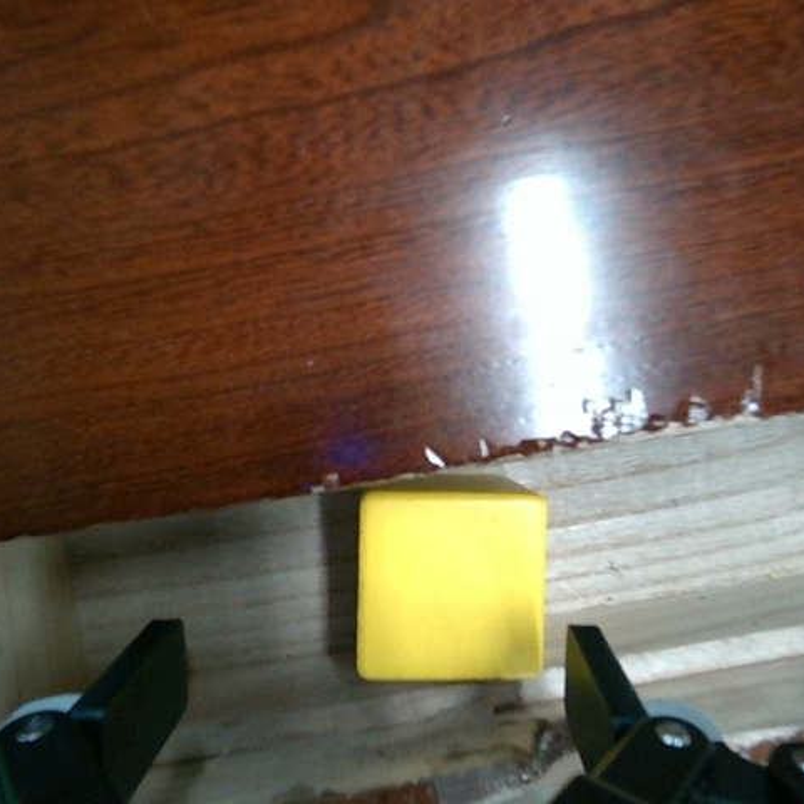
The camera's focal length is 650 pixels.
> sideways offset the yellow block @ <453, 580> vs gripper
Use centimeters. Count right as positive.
+1.8
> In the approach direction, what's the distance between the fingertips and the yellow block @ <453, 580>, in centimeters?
0.9
